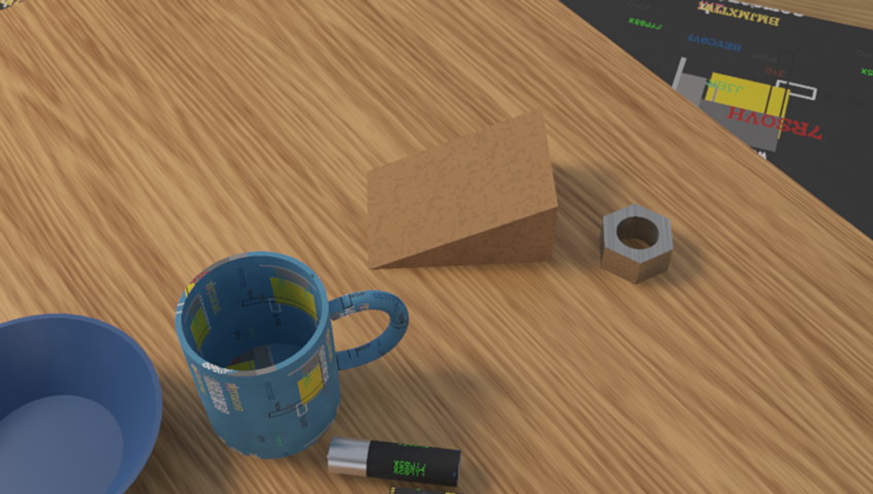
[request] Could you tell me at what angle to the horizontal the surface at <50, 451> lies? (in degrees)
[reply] Around 0 deg
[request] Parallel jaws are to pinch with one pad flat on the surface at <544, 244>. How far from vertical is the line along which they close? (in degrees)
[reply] Around 90 deg
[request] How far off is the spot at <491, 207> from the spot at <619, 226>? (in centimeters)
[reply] Around 7.7 cm
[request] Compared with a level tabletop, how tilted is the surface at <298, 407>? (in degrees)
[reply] Around 89 deg
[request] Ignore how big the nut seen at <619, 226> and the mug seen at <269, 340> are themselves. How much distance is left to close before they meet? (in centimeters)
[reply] Around 12.8 cm
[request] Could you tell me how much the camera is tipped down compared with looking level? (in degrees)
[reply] Around 51 deg
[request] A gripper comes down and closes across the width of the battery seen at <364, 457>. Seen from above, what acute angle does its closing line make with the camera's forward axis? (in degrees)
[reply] Around 8 deg
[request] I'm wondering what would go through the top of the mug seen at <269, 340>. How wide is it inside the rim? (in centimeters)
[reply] Around 6.6 cm
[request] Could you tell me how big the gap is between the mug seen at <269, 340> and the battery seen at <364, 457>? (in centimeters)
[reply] Around 0.9 cm
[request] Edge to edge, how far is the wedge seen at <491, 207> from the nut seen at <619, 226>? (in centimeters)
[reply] Around 2.9 cm
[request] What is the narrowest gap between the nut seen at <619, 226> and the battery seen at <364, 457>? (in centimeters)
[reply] Around 14.8 cm
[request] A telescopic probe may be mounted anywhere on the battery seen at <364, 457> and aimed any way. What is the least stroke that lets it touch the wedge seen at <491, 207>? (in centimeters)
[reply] Around 11.5 cm
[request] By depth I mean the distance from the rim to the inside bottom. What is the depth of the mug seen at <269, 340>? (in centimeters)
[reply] Around 7.7 cm
